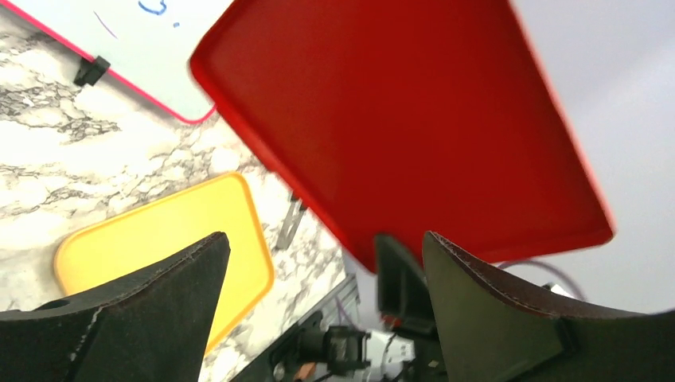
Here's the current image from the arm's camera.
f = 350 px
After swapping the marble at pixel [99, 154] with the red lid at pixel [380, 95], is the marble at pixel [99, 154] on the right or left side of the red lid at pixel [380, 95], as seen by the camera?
Right.
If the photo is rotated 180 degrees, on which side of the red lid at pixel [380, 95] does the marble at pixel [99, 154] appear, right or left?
Right.
